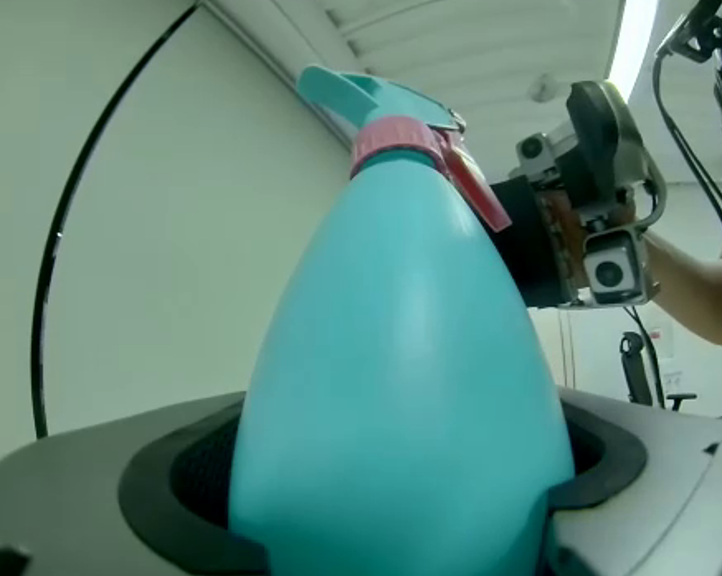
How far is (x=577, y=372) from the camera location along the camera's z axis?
6.203ft

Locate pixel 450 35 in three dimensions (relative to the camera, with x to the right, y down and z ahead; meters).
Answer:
(0.513, -1.578, 1.051)

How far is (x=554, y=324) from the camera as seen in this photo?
176.0cm

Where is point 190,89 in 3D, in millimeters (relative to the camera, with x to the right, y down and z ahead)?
(-761, -822, 793)

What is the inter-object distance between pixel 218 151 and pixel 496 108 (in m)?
2.01

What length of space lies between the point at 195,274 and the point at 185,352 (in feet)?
0.99

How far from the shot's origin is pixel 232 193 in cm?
104.6

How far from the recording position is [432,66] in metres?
1.32

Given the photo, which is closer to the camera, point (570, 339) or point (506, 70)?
point (506, 70)

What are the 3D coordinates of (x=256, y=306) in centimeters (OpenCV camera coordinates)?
(-50.0, 9.1, 117.9)

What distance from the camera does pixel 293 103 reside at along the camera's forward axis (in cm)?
131.0

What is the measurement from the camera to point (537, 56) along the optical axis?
0.99 m

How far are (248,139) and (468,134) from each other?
6.169ft

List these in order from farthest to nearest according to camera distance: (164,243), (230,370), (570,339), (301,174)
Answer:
(570,339) → (301,174) → (230,370) → (164,243)

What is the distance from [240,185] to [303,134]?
2.055 feet

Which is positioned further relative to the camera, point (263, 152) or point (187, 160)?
point (263, 152)

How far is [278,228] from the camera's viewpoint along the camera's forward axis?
4.227 feet

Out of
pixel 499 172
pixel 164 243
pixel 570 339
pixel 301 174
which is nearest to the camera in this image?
pixel 164 243

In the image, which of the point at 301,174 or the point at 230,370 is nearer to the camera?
the point at 230,370

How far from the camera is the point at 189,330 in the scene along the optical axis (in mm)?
895

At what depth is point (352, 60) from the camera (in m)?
1.32

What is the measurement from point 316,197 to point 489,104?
157.1 cm

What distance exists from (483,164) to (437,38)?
149.0 cm
